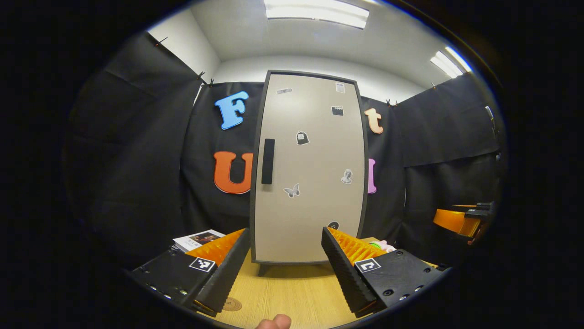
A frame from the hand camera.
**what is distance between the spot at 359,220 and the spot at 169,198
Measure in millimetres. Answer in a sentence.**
That's roughly 974mm.

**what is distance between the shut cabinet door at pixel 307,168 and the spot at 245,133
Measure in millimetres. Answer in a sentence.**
That's roughly 637mm.

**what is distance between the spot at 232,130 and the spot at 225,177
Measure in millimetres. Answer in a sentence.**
That's roughly 349mm.

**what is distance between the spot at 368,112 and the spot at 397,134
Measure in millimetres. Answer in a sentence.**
That's roughly 328mm.

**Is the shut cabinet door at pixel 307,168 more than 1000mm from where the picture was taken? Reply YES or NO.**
NO

